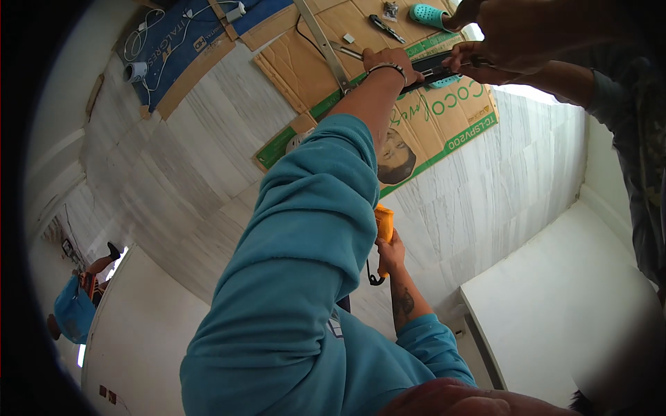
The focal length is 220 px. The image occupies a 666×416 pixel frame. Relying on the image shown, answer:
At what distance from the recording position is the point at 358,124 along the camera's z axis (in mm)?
186

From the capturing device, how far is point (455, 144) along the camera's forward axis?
3.111 ft

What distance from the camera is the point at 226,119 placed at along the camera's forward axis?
2.501 ft

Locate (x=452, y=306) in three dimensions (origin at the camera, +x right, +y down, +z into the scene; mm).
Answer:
(1096, 1115, 1967)

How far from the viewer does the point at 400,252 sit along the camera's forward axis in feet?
1.760

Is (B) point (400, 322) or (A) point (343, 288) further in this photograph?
(B) point (400, 322)

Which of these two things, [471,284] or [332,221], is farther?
[471,284]

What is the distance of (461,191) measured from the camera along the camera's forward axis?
44.74 inches

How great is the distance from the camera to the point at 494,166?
1.066 m

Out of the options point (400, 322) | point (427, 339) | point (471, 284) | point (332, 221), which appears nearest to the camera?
point (332, 221)

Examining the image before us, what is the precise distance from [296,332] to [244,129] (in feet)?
2.960

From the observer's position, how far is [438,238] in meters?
1.323

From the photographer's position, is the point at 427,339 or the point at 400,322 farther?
the point at 400,322

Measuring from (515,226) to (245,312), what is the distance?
194.3 cm

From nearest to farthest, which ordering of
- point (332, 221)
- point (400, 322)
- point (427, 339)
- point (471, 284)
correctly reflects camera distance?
point (332, 221)
point (427, 339)
point (400, 322)
point (471, 284)

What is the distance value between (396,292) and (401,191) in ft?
2.302

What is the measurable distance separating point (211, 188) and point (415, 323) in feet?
3.441

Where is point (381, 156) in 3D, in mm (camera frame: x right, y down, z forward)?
(129, -216, 946)

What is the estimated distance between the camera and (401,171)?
1.003 meters

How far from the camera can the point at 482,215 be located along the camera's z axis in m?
1.272

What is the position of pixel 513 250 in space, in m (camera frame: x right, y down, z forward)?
(1.564, 0.446, 1.613)

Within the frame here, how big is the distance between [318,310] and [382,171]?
35.53 inches

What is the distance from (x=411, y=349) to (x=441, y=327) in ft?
0.242
